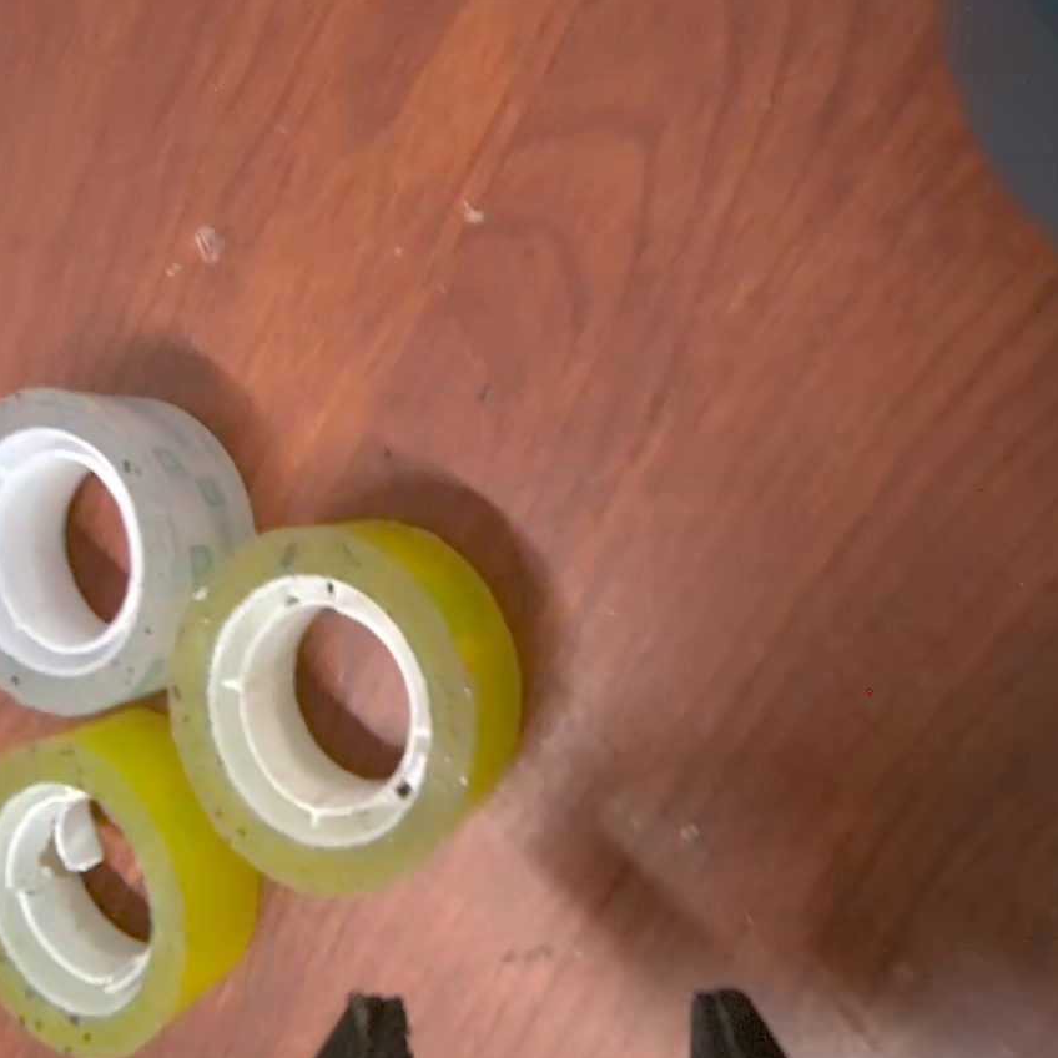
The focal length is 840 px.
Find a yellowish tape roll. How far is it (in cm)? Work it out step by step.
Pixel: (90, 985)
Edge pixels: (17, 749), (173, 1017)
Apparent span = √((173 - 17)² + (1017 - 749)²) = 310 px
Physical span ≈ 4.6 cm
Distance from the camera = focal length × physical span / apparent span = 840 × 4.6 / 310 = 12.5 cm
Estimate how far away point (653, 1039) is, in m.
0.123
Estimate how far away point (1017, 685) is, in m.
0.104
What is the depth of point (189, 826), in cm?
12.8
